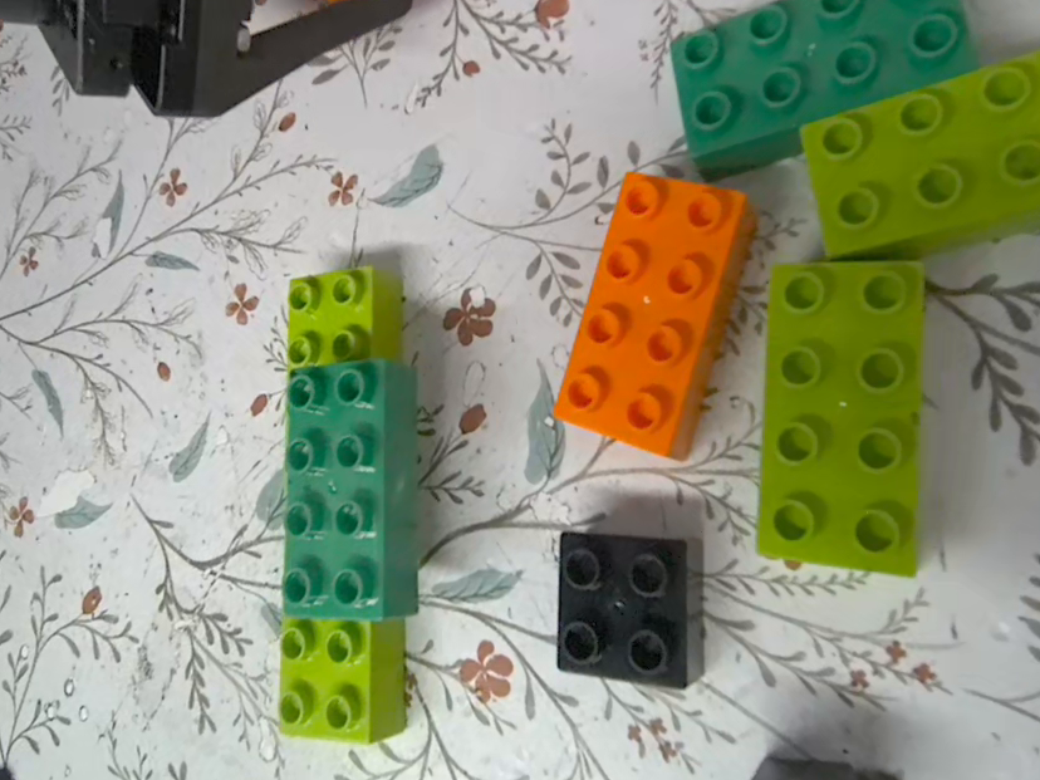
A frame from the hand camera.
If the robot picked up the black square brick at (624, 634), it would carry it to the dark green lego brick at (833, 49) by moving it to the right in the frame.
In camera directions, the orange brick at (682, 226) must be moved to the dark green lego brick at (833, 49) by 3 centimetres right, 4 centimetres up and 1 centimetre back.
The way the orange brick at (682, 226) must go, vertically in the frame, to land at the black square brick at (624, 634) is down.
